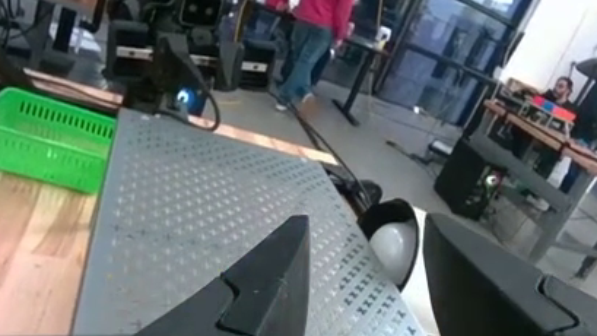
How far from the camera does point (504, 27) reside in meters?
4.92

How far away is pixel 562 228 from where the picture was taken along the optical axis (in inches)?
127.33

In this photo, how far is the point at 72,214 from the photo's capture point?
0.52m

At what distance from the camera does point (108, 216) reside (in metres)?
0.31

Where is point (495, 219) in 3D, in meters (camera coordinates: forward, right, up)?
(3.606, 1.542, -0.403)

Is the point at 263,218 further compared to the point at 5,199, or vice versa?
the point at 5,199

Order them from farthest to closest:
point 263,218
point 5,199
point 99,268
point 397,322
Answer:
point 5,199
point 263,218
point 397,322
point 99,268

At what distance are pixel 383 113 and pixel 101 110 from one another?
187.57 inches

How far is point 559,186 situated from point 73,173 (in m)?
3.56

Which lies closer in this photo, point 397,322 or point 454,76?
point 397,322

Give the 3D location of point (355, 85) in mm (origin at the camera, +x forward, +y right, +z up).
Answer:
(4936, 605, 866)

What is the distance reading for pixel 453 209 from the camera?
3.64 m

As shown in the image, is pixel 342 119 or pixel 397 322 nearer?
pixel 397 322

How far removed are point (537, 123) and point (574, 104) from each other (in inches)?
13.40

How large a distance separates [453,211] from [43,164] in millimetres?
3462

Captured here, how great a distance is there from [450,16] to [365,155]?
1978 mm

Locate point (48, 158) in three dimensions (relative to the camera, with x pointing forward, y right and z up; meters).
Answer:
(0.532, -0.269, 0.011)

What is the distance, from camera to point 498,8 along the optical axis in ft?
15.88

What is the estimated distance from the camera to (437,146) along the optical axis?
4.71 metres

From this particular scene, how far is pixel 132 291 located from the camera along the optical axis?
0.26 meters

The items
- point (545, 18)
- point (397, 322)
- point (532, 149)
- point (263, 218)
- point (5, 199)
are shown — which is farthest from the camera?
point (545, 18)

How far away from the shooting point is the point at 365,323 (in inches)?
12.07

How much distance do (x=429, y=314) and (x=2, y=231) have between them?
394mm
